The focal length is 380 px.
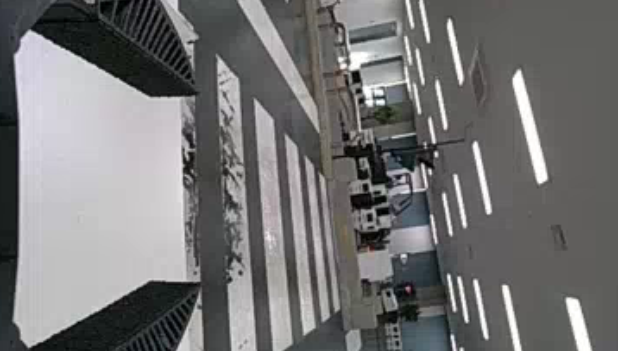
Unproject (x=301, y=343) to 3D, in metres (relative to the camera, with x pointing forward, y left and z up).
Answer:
(3.713, 0.075, -1.682)

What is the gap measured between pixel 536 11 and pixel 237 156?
10.273 feet

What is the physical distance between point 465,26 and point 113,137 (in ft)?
21.818

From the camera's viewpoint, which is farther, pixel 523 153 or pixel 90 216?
pixel 523 153

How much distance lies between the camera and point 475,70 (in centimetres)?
573.9

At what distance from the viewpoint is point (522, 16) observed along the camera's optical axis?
3.833 m

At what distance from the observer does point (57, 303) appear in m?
0.389

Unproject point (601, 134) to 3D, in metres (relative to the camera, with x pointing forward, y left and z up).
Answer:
(2.662, -2.189, 0.312)

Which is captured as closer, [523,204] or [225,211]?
[225,211]

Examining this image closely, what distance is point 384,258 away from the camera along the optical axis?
28.385 ft

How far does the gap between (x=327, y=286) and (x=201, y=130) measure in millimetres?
3669

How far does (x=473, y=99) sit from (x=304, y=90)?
2787 millimetres

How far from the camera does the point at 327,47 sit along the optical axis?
28.103ft

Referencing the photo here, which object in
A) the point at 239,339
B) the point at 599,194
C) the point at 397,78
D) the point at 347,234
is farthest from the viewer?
the point at 397,78

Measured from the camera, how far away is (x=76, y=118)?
456 mm

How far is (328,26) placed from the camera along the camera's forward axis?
8.170m

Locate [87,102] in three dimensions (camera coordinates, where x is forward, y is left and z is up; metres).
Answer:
(0.476, 0.270, 0.088)

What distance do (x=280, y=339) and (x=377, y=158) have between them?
753.7 cm

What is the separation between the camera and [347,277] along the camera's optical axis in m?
6.874

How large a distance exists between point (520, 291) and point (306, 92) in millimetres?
4348

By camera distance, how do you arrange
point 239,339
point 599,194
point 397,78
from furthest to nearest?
point 397,78
point 599,194
point 239,339

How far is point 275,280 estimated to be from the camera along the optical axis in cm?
328.4
